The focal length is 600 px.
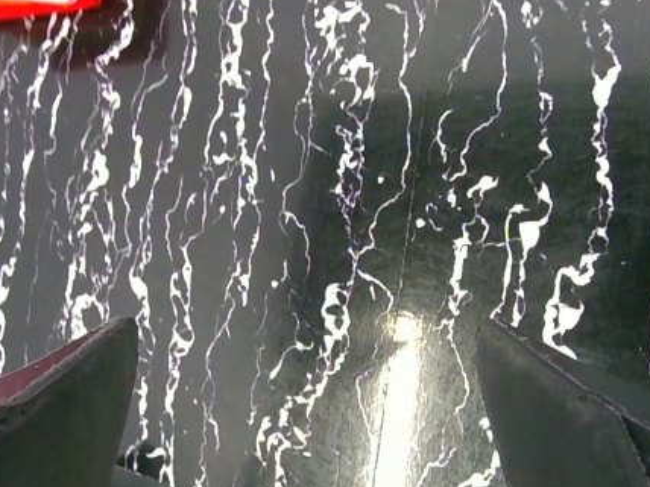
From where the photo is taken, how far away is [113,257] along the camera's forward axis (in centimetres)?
60.1

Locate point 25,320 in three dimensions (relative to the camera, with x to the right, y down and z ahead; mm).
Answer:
(-337, 87, 655)

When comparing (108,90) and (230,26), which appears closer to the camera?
(230,26)

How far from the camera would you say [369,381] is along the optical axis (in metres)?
0.456

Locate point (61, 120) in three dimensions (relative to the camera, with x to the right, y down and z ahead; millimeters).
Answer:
(-298, -139, 666)

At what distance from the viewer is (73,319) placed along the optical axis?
0.618 m

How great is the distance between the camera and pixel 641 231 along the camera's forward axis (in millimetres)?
383

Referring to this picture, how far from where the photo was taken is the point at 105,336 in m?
0.130

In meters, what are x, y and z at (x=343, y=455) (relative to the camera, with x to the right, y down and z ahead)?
(0.015, 0.165, 0.458)

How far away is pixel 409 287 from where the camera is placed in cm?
45.1

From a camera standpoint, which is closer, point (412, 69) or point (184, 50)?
point (412, 69)

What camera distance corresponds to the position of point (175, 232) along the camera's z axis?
1.856 feet

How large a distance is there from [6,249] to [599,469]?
0.727 meters

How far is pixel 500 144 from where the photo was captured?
17.03 inches

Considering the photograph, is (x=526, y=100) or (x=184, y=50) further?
(x=184, y=50)

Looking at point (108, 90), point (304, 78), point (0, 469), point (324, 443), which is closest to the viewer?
point (0, 469)

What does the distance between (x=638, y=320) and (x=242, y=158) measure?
0.342m

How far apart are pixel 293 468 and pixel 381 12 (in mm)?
378

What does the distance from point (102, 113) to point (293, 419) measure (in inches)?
15.22

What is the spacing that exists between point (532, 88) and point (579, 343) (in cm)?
18.1

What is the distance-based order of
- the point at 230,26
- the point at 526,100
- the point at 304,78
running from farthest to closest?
the point at 230,26, the point at 304,78, the point at 526,100

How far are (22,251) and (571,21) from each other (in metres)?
0.600

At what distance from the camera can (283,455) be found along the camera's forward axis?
1.583ft
